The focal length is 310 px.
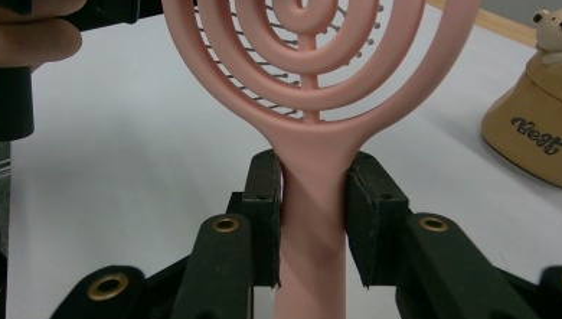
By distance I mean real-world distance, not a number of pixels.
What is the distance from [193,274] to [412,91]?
62mm

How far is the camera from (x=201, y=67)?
0.082 meters

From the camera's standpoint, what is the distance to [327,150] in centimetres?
8.7

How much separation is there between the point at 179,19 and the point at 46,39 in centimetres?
9.2

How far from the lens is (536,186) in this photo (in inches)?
8.42

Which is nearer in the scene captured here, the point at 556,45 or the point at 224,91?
the point at 224,91

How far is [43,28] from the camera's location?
0.429ft

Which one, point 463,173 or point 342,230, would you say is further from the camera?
point 463,173

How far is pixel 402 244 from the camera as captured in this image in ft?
0.239

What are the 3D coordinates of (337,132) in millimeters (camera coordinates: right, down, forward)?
(15, -7, 84)

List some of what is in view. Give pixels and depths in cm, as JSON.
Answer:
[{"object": "brush handle", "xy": [311, 227], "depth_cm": 9.3}]

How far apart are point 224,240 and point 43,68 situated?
38.3cm

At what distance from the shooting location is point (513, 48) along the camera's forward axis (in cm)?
34.0

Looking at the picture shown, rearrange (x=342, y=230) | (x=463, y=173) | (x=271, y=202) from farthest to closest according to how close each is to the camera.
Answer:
(x=463, y=173) → (x=342, y=230) → (x=271, y=202)

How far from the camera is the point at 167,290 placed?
0.065 m

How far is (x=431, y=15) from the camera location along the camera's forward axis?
15.82 inches

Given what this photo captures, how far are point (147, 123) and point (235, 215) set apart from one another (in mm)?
230

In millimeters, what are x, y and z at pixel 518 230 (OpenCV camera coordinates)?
(148, 44, 192)
